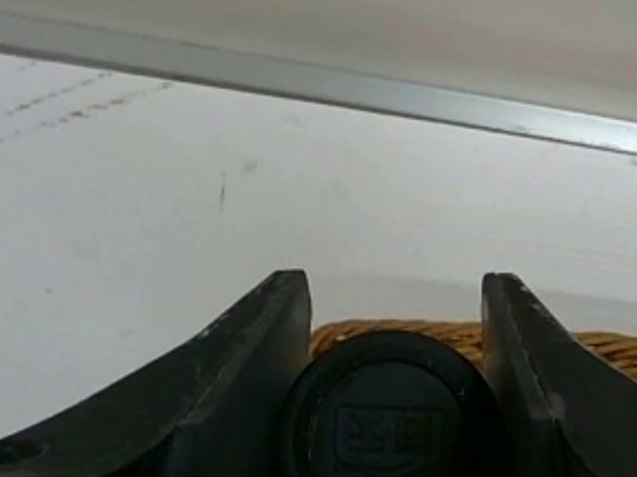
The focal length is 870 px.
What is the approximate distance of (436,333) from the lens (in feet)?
1.235

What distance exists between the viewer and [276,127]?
48.7 cm

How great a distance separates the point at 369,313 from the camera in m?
0.441

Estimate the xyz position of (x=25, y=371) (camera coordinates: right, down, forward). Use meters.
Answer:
(-0.139, 0.063, 0.437)

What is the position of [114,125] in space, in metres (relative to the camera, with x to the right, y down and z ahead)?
(-0.111, -0.063, 0.491)

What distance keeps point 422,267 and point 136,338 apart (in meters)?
0.147

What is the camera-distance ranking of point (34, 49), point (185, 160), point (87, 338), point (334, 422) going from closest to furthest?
point (334, 422)
point (87, 338)
point (185, 160)
point (34, 49)

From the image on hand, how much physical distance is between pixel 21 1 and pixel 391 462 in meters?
0.491

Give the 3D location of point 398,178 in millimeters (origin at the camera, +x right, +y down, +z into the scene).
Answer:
(44, -33, 471)

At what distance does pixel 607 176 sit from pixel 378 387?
15.15 inches

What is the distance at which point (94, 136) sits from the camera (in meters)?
0.488

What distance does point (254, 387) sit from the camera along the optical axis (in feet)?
0.345

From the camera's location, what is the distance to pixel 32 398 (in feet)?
1.418

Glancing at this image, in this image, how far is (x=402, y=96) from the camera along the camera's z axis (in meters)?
0.494

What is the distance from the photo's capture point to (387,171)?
0.473 meters

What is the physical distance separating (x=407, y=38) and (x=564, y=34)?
9.0 centimetres

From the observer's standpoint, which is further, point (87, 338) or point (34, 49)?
point (34, 49)

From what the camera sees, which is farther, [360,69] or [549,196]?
[360,69]

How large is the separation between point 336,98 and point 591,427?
430 mm

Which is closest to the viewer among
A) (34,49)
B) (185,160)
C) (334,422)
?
(334,422)

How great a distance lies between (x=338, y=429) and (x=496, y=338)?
2.5 centimetres

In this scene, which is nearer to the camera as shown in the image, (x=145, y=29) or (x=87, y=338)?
(x=87, y=338)

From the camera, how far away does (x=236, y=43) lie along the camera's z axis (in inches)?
20.59
